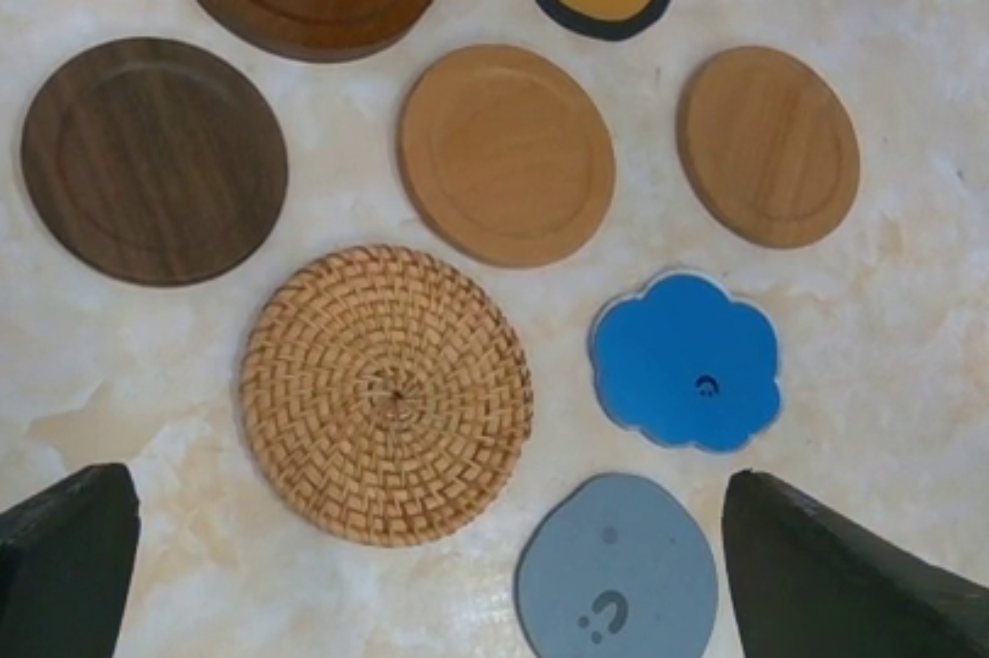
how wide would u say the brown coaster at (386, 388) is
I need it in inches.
4 in or so.
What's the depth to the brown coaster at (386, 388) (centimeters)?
Roughly 38 cm from the viewpoint.
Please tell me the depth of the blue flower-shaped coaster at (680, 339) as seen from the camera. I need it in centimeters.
Estimated at 42 cm.
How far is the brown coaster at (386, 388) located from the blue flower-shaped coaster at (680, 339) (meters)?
The distance is about 0.13 m.
